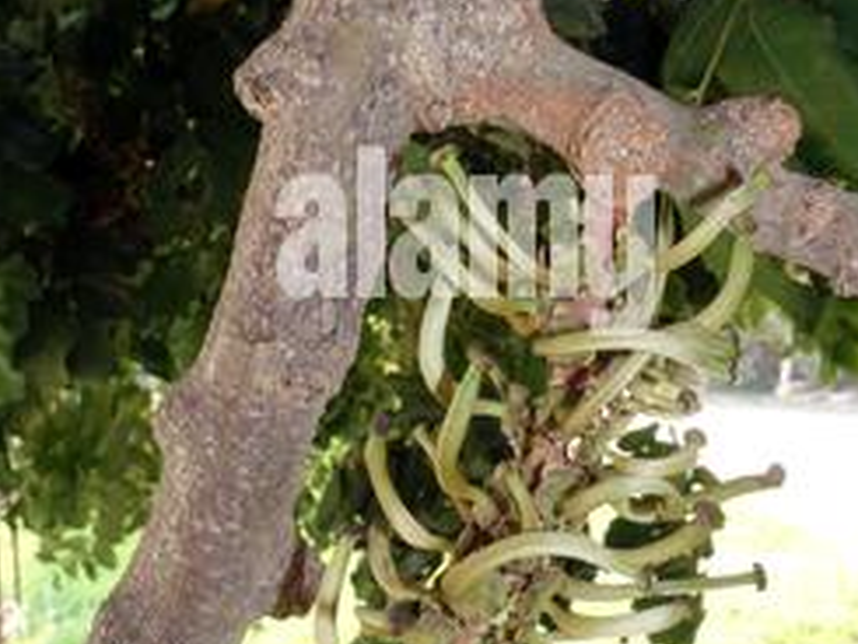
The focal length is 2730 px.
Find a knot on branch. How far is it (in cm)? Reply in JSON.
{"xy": [621, 138], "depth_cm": 54.4}
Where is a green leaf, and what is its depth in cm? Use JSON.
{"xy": [803, 82], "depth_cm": 66.2}
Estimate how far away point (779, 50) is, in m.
0.664
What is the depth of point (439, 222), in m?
0.562
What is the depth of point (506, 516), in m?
0.586
